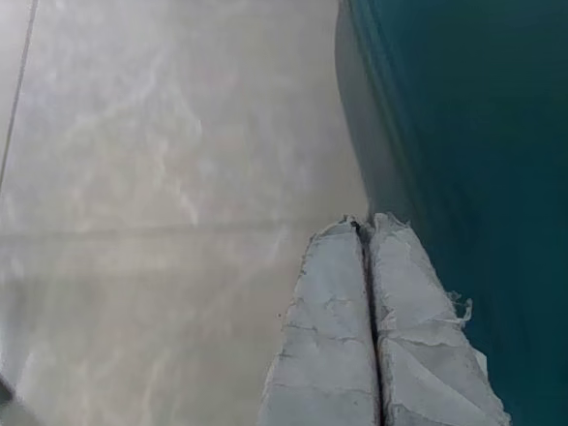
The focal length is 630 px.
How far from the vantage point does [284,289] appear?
88.5cm

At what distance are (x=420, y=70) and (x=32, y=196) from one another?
2.755 ft

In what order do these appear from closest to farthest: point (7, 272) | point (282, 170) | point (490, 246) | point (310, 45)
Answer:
point (490, 246) < point (7, 272) < point (282, 170) < point (310, 45)

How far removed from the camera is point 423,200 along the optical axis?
240 mm

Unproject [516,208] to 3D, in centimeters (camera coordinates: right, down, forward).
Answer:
(8.2, -0.1, 22.0)

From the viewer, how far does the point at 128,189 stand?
39.48 inches

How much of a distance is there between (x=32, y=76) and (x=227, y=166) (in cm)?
40.7

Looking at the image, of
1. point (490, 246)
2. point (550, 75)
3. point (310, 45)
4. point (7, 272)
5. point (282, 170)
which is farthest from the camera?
point (310, 45)

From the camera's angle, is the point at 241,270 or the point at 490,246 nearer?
the point at 490,246

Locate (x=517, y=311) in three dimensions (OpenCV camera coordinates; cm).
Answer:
(7.6, 3.2, 20.0)

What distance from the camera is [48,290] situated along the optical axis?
877 millimetres

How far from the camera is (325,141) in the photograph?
3.599 feet

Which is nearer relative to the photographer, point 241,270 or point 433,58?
point 433,58

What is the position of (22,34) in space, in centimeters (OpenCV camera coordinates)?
(-48.7, -33.1, 122.6)

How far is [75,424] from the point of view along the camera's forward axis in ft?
2.484

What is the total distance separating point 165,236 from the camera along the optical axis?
37.34 inches

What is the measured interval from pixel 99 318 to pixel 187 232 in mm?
185

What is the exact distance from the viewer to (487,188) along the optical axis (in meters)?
0.228

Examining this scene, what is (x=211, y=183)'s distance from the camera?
3.352ft

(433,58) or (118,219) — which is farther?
(118,219)

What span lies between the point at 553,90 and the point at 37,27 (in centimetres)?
118.1

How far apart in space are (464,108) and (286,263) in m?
0.685

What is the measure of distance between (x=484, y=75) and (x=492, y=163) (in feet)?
0.156
